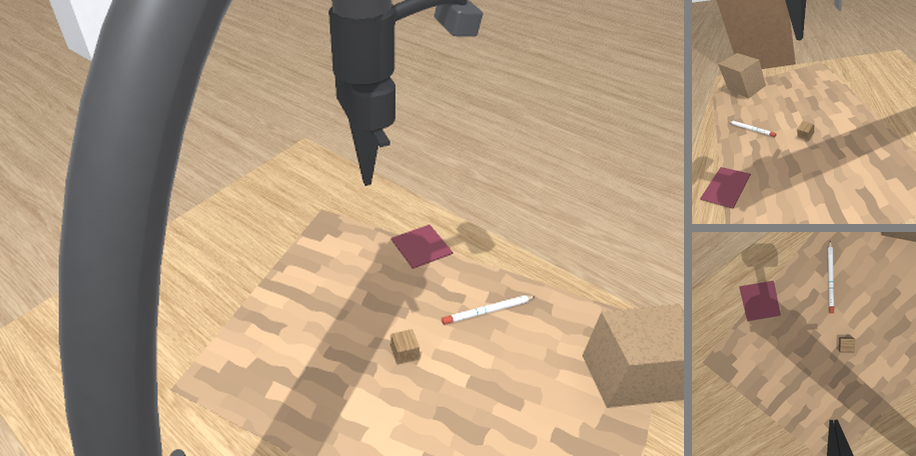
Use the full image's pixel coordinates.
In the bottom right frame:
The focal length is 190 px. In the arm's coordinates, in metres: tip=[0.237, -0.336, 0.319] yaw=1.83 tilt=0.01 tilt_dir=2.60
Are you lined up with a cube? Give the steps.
Cube: pixel (847, 344)
Spot straight below the gripper: (823, 359)
Error right in the picture ≈ 0.051 m
Error up in the picture ≈ 0.036 m
Picture right, in the arm's axes = (cos(yaw), sin(yaw)) = (cos(1.83), sin(1.83)) = (-0.256, 0.967)
Picture up, in the arm's axes = (-sin(yaw), cos(yaw)) = (-0.967, -0.256)
Move = error right × picture right + error up × picture up = 0.051 × (-0.256, 0.967) + 0.036 × (-0.967, -0.256) = (-0.048, 0.040) m
New position = tip + move = (0.237, -0.336) + (-0.048, 0.040) = (0.189, -0.296) m
Distance to move = √((-0.048)² + 0.040²) = 0.062 m
Lined up (within 0.02 m)? 0.062 ≥ 0.02, so no
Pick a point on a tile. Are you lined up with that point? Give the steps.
Tile: pixel (760, 300)
Spot straight below the gripper: (823, 359)
Error right in the picture ≈ -0.132 m
Error up in the picture ≈ 0.135 m
Picture right, in the arm's axes = (cos(yaw), sin(yaw)) = (cos(1.83), sin(1.83)) = (-0.256, 0.967)
Picture up, in the arm's axes = (-sin(yaw), cos(yaw)) = (-0.967, -0.256)
Move = error right × picture right + error up × picture up = -0.132 × (-0.256, 0.967) + 0.135 × (-0.967, -0.256) = (-0.097, -0.162) m
New position = tip + move = (0.237, -0.336) + (-0.097, -0.162) = (0.140, -0.498) m
Distance to move = √((-0.097)² + (-0.162)²) = 0.189 m
Lined up (within 0.02 m)? 0.189 ≥ 0.02, so no
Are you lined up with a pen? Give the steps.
Pen: pixel (830, 278)
Spot straight below the gripper: (823, 359)
Error right in the picture ≈ 0.021 m
Error up in the picture ≈ 0.177 m
Picture right, in the arm's axes = (cos(yaw), sin(yaw)) = (cos(1.83), sin(1.83)) = (-0.256, 0.967)
Picture up, in the arm's axes = (-sin(yaw), cos(yaw)) = (-0.967, -0.256)
Move = error right × picture right + error up × picture up = 0.021 × (-0.256, 0.967) + 0.177 × (-0.967, -0.256) = (-0.177, -0.025) m
New position = tip + move = (0.237, -0.336) + (-0.177, -0.025) = (0.060, -0.361) m
Distance to move = √((-0.177)² + (-0.025)²) = 0.179 m
Lined up (within 0.02 m)? 0.179 ≥ 0.02, so no
